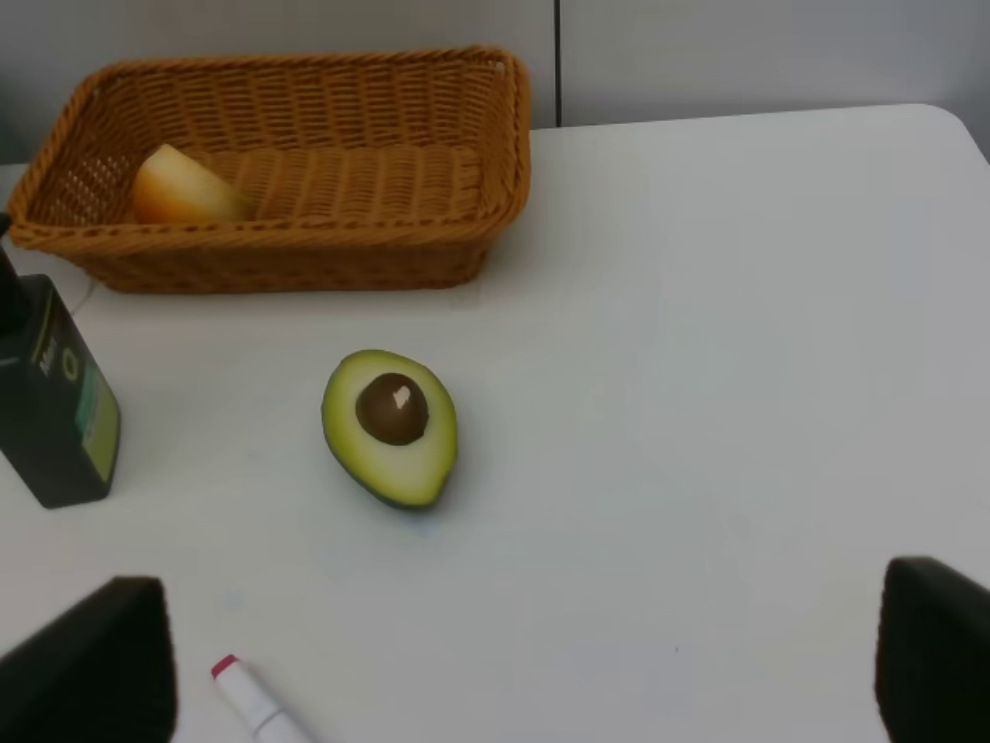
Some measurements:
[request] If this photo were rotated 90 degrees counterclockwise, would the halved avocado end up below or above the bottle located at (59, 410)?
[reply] Above.
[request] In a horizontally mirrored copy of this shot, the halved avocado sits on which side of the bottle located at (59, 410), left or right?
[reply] Left.
